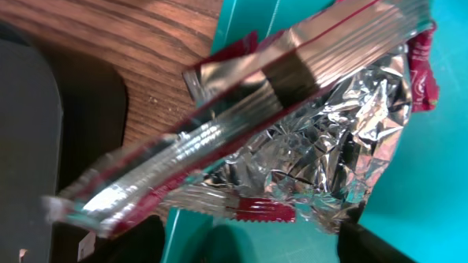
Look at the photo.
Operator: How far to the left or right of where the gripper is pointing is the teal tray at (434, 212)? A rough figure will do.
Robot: For the teal tray: 75 mm to the right.
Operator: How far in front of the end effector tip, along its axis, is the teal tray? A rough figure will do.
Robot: 9 mm along the approach axis.
